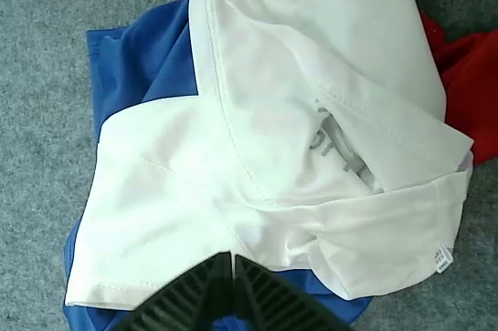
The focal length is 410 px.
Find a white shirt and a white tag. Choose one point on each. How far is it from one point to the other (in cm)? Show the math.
White shirt: pixel (313, 157), depth: about 21.0 cm
White tag: pixel (443, 257), depth: about 22.4 cm
Gap in the image plane: about 9.0 cm
Depth gap = 22.4 - 21.0 = 1.4 cm
Straight-line distance = sqrt(gap in the image plane^2 + depth gap^2) = sqrt(9.0^2 + 1.4^2) = 9.1 cm
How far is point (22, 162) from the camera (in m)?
0.339
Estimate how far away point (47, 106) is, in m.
0.324
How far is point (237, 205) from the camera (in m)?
0.236
